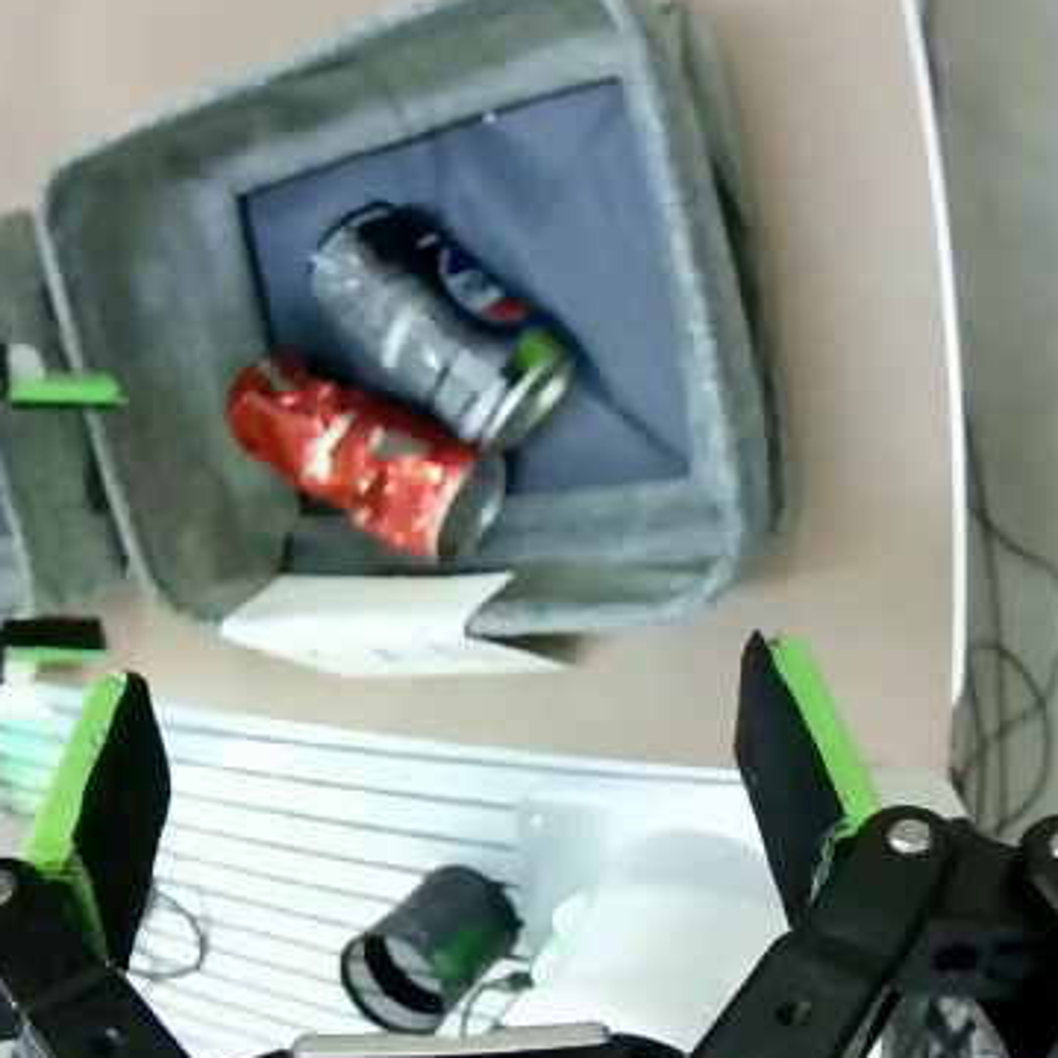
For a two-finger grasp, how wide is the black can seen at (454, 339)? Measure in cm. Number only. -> 6.1
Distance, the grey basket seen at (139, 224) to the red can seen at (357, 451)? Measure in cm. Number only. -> 15.9
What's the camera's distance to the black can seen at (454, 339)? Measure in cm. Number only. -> 42.3
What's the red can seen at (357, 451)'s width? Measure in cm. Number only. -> 4.9
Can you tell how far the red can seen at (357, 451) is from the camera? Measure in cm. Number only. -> 45.2
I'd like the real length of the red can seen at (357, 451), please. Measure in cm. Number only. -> 13.5
